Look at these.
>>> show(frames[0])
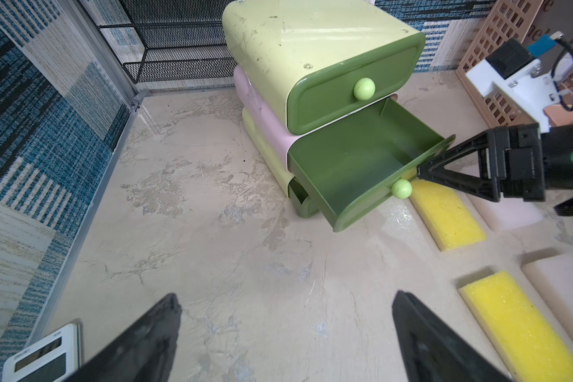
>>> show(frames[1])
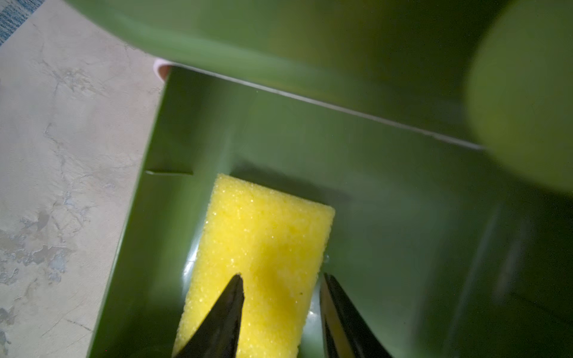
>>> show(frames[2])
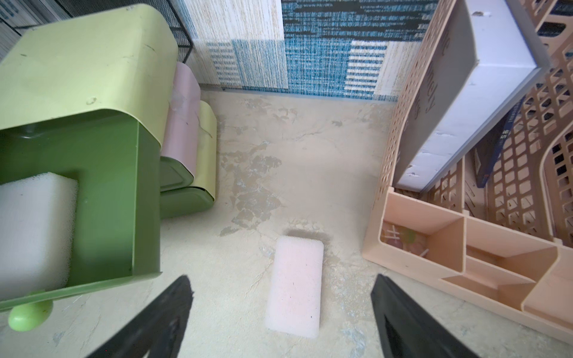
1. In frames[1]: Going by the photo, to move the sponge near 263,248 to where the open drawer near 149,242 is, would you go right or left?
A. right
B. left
B.
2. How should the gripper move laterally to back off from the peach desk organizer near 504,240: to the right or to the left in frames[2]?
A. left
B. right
A.
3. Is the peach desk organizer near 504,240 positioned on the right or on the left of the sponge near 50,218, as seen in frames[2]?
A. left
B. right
B.
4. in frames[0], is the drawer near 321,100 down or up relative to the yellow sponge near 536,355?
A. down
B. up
B.
